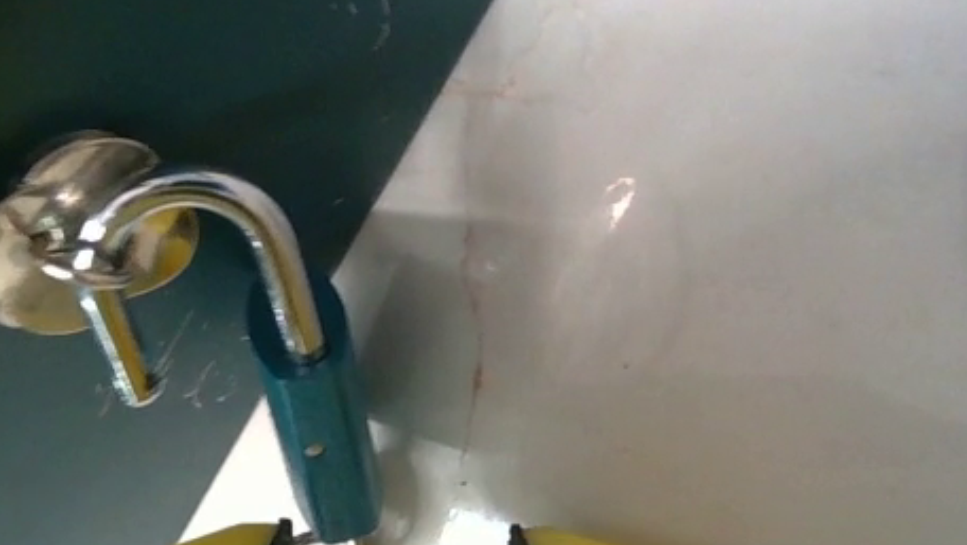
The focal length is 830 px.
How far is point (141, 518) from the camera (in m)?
0.126
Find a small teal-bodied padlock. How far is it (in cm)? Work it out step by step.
Position in the image: (321, 437)
Edges: (272, 419), (361, 399)
Apparent size = √((361 - 272)² + (419 - 399)²) = 91 px
Real size ≈ 1.1 cm
Depth = focal length × real size / apparent size = 830 × 1.1 / 91 = 10.0 cm
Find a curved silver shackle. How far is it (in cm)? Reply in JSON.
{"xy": [215, 194], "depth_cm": 7.6}
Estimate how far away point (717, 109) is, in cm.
8.1
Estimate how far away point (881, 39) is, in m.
0.072
